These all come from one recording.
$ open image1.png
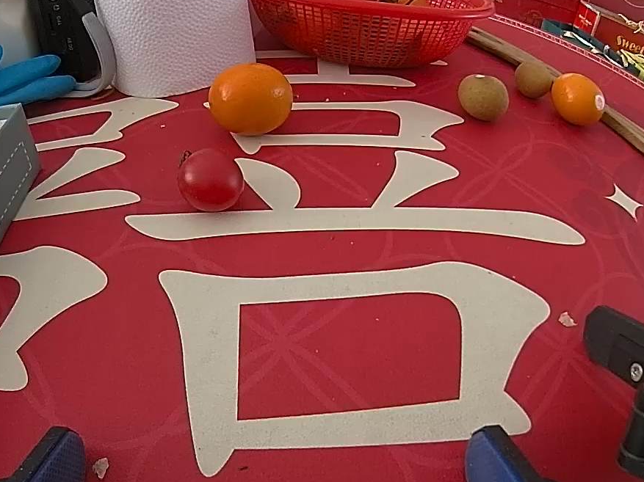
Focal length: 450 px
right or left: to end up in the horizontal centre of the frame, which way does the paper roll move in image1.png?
Right
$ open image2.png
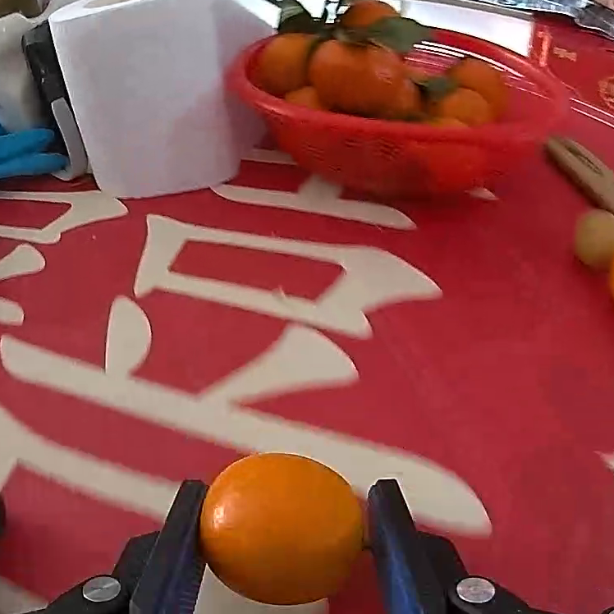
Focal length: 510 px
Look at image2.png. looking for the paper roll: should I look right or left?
Left
